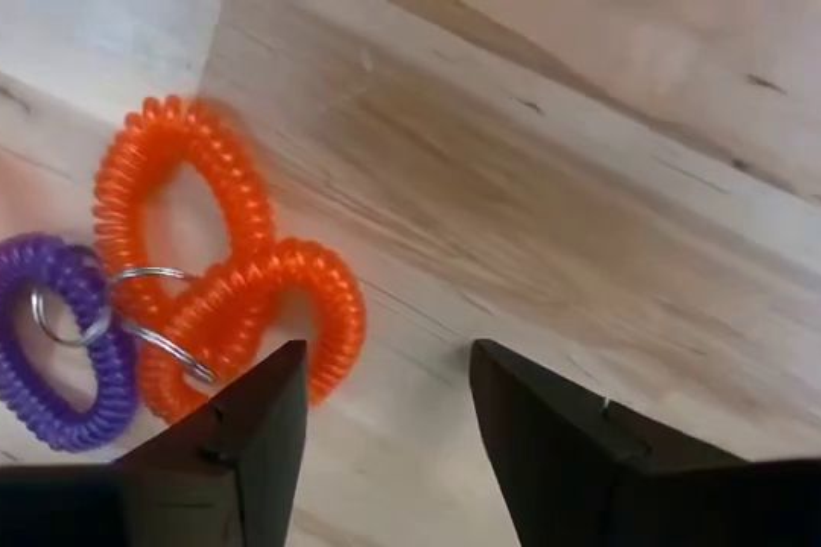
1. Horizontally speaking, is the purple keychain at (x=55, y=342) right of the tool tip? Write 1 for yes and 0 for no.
0
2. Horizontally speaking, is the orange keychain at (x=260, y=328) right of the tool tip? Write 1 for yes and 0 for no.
0
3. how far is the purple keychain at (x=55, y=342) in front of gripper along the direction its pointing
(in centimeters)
2.1 cm.
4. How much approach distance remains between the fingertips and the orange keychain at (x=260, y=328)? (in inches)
0.2 in.
